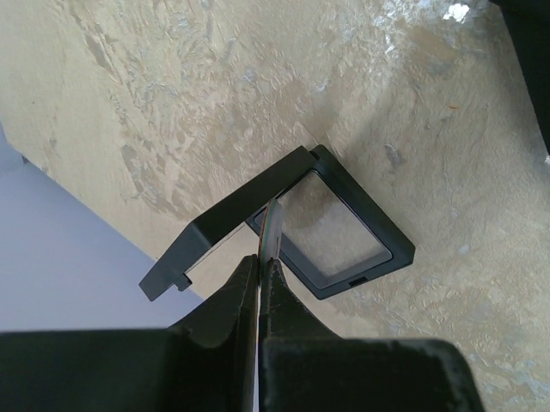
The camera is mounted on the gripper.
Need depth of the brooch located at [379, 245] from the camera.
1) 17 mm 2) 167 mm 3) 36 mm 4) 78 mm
2
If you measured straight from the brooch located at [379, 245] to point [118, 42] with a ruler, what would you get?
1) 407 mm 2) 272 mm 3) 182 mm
3
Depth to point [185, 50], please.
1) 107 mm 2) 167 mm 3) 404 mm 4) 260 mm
2
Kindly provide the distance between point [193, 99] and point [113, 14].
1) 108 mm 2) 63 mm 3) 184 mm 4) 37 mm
2
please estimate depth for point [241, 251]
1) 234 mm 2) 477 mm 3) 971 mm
1
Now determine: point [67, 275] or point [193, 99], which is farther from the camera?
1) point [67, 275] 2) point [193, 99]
1
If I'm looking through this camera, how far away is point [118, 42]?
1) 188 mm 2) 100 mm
1
